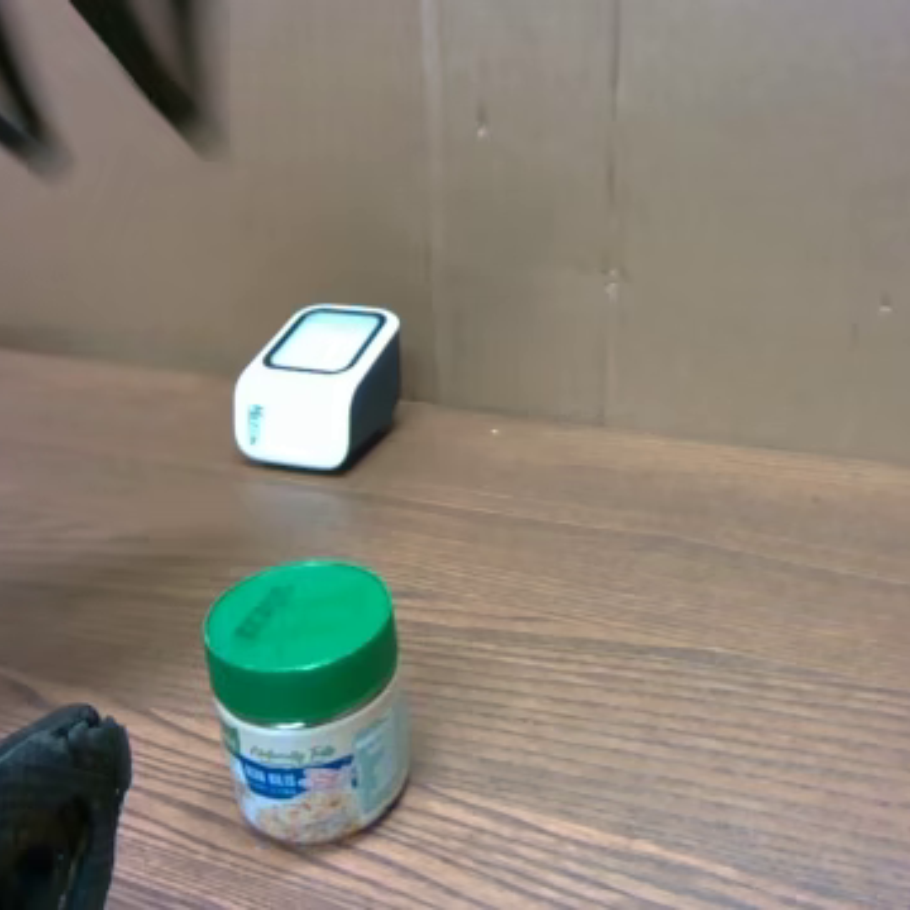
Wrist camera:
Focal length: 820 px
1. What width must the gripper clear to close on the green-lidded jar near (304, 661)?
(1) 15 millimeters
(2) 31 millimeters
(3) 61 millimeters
3
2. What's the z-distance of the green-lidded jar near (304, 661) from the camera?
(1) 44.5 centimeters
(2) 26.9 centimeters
2
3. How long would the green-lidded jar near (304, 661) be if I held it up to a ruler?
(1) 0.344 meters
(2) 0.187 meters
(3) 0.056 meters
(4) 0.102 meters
4
